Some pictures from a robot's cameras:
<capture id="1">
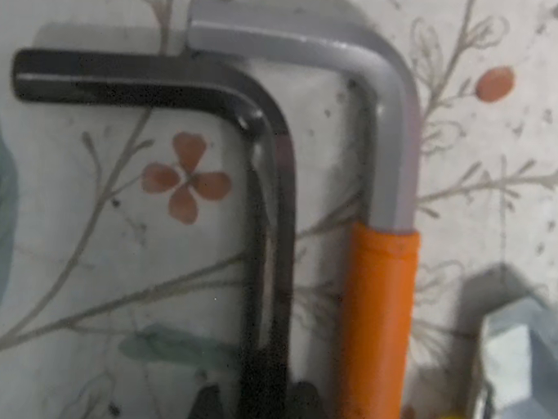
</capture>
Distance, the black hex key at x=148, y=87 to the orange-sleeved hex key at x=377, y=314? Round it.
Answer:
5 cm
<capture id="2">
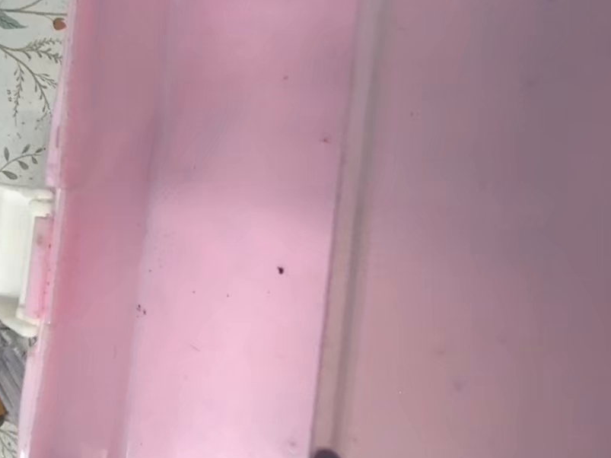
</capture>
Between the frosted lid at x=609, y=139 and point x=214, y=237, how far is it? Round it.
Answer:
13 cm
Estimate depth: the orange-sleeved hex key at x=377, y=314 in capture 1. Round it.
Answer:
10 cm
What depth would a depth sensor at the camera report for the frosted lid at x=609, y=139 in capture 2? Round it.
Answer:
20 cm
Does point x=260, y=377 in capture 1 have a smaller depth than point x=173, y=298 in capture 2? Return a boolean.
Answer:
true
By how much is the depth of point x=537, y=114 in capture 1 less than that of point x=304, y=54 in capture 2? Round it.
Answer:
10 cm
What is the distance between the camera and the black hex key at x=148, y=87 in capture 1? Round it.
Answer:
9 cm
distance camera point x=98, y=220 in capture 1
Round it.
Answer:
9 cm
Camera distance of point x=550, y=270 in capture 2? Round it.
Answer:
20 cm
